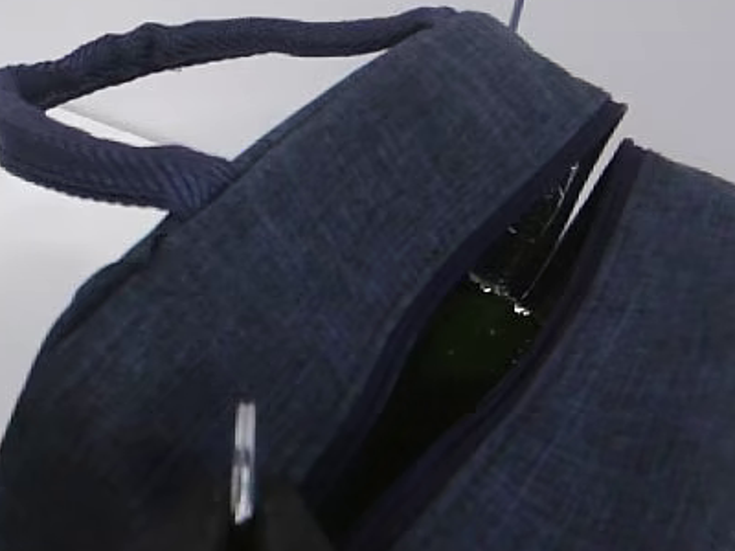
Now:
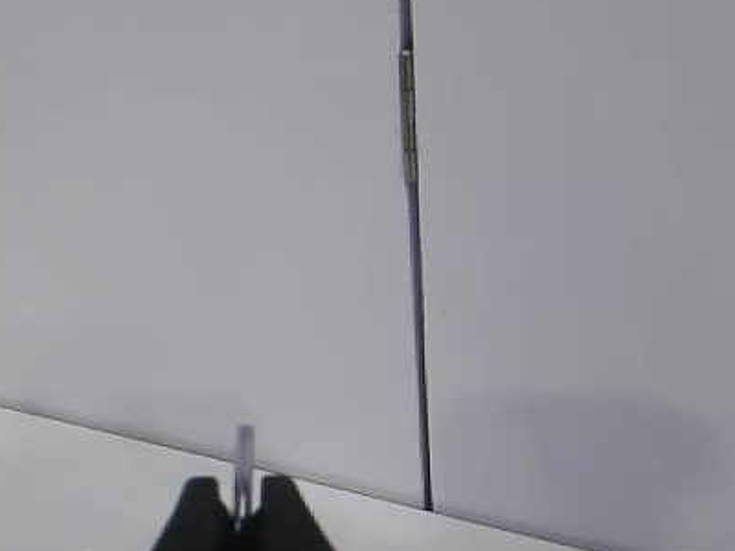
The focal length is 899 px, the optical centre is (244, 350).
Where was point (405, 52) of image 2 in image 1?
out of view
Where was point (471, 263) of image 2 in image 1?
[569, 12]
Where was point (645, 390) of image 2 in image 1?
[677, 144]
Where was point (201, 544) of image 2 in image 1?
on the gripper
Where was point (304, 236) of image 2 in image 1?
out of view
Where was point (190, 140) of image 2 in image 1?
out of view
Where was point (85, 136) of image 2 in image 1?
out of view
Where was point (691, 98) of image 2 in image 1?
out of view
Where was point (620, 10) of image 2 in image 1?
out of view
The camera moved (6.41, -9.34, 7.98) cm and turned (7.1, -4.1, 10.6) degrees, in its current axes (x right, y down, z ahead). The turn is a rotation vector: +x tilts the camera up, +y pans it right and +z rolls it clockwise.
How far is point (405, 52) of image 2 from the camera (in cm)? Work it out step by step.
In image 1: out of view, so can't triangulate
Depth ≈ 28.5 cm
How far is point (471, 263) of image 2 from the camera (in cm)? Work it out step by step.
In image 1: (569, 12)
Lens distortion: small
With the camera's turn undone = (569, 12) rotated by (-7.1, 4.1, -10.6) degrees = (571, 69)
Disparity in y = 69 − 263 = -194 px
Pixels from centre = 69 − 350 = -281 px
Depth = (focal length × move down − pixels from centre × move ahead) ÷ disparity = (899 × (-9.34) − (-281) × 7.98) ÷ (-194) = (-8396.66 − (-2242.38)) ÷ (-194) = -6154.28 ÷ (-194) = 31.7 cm
